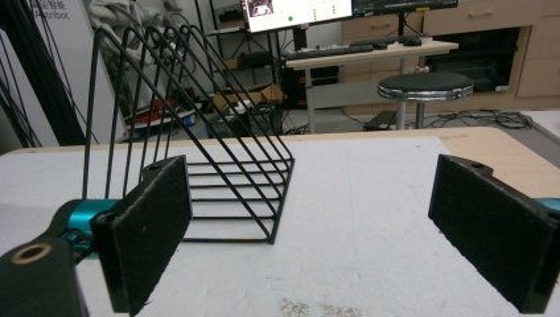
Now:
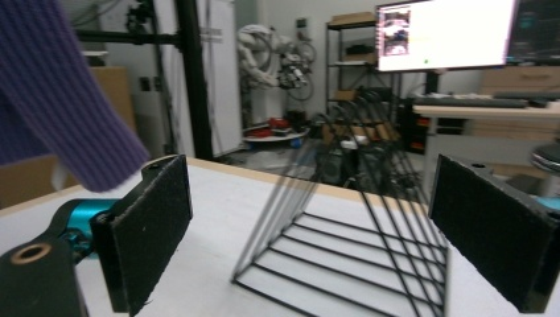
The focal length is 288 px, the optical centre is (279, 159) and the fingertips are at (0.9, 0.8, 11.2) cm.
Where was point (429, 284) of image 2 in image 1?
[281, 186]
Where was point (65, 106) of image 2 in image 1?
out of view
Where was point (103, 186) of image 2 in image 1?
out of view
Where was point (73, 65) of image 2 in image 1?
out of view
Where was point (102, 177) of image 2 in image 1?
out of view
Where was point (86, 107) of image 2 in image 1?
out of view
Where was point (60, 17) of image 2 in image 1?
out of view
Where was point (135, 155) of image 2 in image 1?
out of view
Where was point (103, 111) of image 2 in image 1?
out of view
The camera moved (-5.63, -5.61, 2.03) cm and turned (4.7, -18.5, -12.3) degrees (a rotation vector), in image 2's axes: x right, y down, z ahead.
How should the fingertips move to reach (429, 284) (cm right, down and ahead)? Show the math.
In image 1: (281, 186)
Lens distortion: small
With the camera's turn undone = (281, 186) rotated by (-4.7, 18.5, 12.3) degrees = (368, 222)
Shift in y = 222 − 284 = -62 px
Pixels from centre = 222 − 159 = 63 px
Depth = (focal length × move down − pixels from centre × move ahead) / shift = (288 × (-5.61) − 63 × 2.03) / (-62) = (-1615.68 − 127.89) / (-62) = -1743.57 / (-62) = 28.1 cm
Right of the camera ≈ 14.8 cm
Down from the camera ≈ 12.4 cm
Offset = (right, down, depth) − fingertips = (14.8, 12.4, 28.1) − (0.9, 0.8, 11.2) = (13.9, 11.6, 16.9) cm
If I closed now, would that point be between the fingertips? no
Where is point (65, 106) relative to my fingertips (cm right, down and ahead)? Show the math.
In image 1: out of view, so can't triangulate
Depth ≈ 17.3 cm
Right of the camera = (x − centre x) × depth / focal length = (65 − 279) × 17.3 / 288 = -12.9 cm
Down from the camera = (y − centre y) × depth / focal length = (106 − 159) × 17.3 / 288 = -3.2 cm
Offset = (right, down, depth) − fingertips = (-12.9, -3.2, 17.3) − (0.9, 0.8, 11.2) = (-13.8, -4.0, 6.1) cm
If I closed now, would that point be between the fingertips? no
